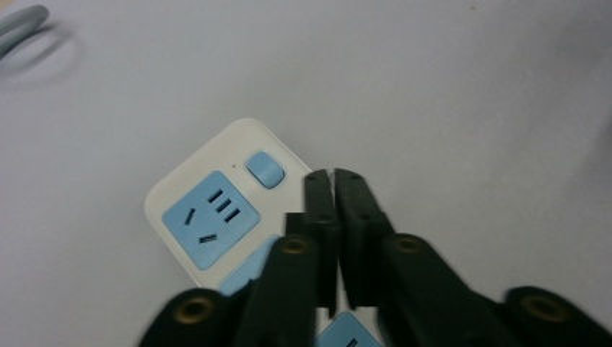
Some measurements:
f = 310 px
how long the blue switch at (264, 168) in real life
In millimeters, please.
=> 19 millimeters.
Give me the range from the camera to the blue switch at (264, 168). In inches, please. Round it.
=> I'd estimate 6 inches.
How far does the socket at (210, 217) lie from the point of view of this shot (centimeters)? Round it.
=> 14 centimeters from the camera.
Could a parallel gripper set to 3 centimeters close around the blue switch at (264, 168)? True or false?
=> True.
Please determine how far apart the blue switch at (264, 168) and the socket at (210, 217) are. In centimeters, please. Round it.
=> My estimate is 3 centimeters.
